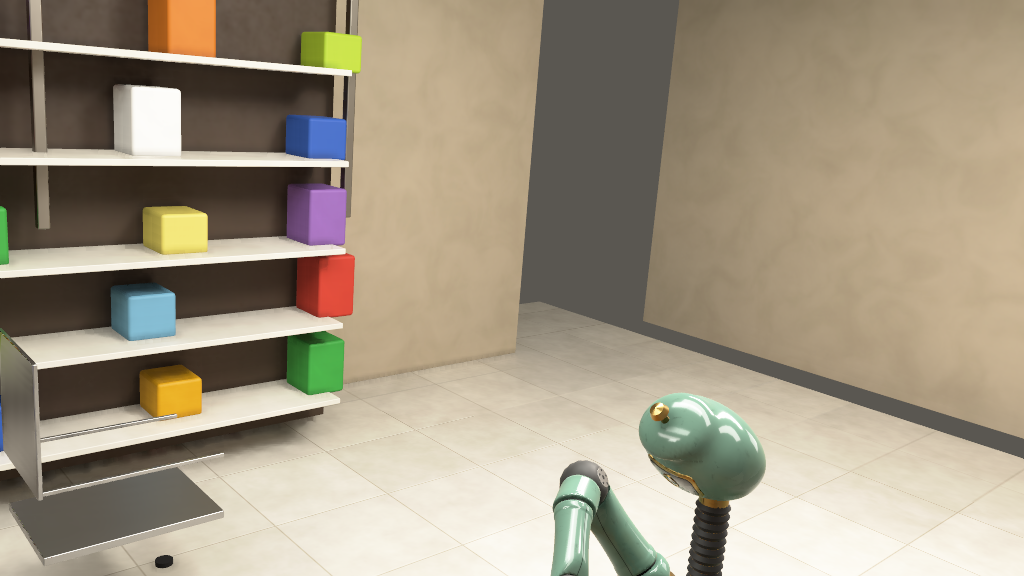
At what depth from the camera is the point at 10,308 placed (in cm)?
387.4

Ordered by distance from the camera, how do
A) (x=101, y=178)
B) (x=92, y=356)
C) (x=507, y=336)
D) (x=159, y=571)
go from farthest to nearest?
(x=507, y=336)
(x=101, y=178)
(x=92, y=356)
(x=159, y=571)

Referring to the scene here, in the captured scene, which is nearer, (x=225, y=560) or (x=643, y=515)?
(x=225, y=560)

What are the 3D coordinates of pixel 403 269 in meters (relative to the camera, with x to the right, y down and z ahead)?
(-0.743, -0.127, 5.921)

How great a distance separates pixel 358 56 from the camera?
4.457 m

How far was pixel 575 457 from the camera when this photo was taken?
16.075ft

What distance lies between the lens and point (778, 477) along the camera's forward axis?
4846 mm

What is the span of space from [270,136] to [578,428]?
249.6cm

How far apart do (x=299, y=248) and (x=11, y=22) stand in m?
1.569

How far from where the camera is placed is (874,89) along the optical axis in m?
6.324

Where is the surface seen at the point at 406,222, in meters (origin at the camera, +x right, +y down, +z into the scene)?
(-0.715, -0.444, 5.855)

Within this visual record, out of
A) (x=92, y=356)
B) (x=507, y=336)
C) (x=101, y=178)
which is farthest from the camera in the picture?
(x=507, y=336)

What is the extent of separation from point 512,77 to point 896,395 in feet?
12.033

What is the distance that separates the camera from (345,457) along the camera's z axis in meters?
4.661

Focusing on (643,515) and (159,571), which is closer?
(159,571)

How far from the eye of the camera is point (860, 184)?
6.465 metres

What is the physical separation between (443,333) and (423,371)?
1.031 feet

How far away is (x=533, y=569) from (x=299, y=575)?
3.198 ft

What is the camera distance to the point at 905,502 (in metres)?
4.653

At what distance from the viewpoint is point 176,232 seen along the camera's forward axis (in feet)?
13.122

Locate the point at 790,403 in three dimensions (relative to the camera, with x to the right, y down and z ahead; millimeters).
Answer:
(1973, 818, 6123)

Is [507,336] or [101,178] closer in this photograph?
[101,178]

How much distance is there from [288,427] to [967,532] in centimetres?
367.4
